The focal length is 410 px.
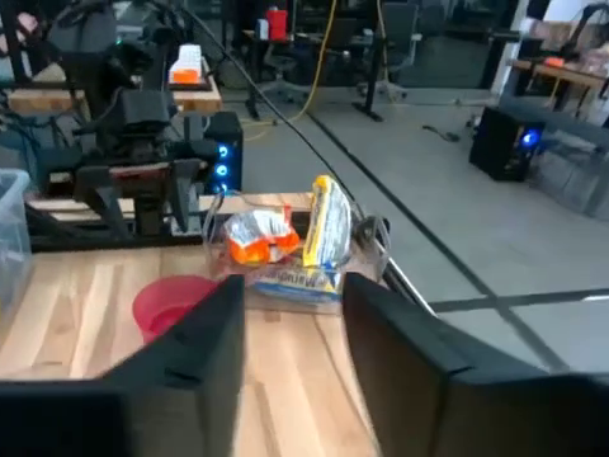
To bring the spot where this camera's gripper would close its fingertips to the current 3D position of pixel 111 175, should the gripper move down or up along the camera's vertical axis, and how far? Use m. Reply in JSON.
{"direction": "up", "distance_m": 0.071}

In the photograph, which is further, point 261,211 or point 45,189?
point 261,211

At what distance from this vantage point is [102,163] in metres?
0.395

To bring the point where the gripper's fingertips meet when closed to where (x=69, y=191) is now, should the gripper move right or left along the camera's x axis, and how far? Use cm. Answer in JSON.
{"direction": "left", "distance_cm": 23.8}

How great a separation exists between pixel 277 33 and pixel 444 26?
85.08 inches

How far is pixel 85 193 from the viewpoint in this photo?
0.390m

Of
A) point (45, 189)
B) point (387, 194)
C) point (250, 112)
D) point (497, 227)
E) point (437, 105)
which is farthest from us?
point (437, 105)

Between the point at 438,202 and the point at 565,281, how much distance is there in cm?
92.7

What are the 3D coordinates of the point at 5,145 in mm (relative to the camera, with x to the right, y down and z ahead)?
(-1120, -312, 1440)

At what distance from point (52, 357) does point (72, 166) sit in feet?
0.806

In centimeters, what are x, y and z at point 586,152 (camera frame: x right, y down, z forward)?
(203.7, -54.8, 319.0)

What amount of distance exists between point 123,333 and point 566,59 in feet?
12.323

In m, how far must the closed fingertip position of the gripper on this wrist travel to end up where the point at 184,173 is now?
0.358

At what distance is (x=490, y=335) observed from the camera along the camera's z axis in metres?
1.855

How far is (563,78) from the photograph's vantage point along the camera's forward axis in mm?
3055

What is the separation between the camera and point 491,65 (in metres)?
5.159

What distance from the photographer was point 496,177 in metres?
3.352

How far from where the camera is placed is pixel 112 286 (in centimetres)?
58.9

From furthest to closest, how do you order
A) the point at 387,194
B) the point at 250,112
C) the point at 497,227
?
the point at 250,112
the point at 387,194
the point at 497,227

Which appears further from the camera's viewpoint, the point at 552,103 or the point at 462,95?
the point at 462,95

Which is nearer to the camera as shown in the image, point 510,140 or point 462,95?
point 510,140

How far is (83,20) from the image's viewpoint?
1.216 feet

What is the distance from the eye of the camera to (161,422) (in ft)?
0.139

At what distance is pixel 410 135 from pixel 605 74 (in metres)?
1.623

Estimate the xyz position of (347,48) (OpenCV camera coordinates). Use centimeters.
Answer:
(43.5, -188.6, 439.6)

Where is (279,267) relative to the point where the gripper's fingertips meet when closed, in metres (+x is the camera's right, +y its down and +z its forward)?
(-0.036, 0.036, 0.470)

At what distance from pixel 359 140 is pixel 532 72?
1.425m
